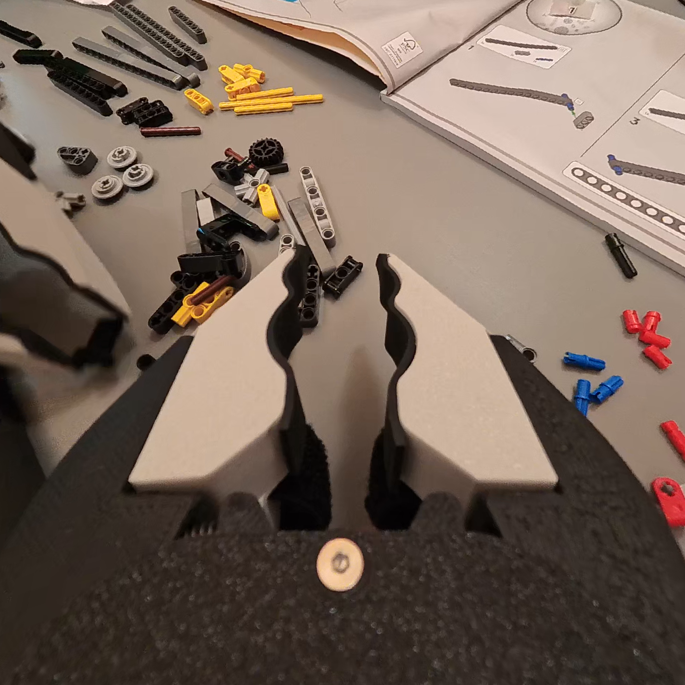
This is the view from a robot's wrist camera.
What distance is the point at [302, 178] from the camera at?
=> Around 0.212m
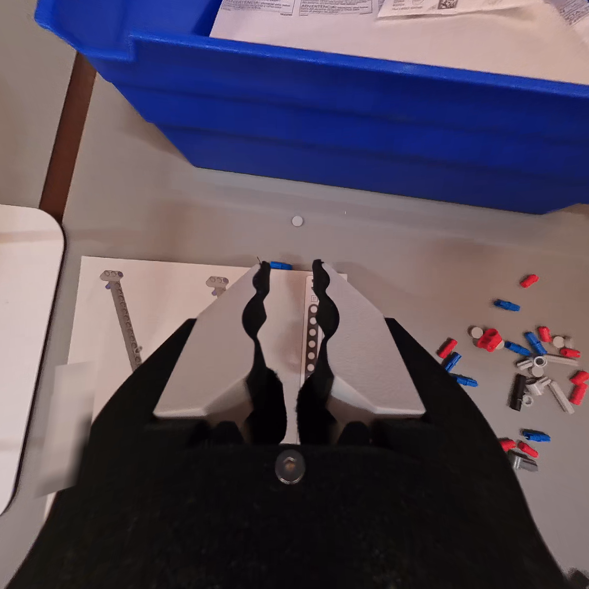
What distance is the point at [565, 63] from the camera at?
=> Around 0.126m
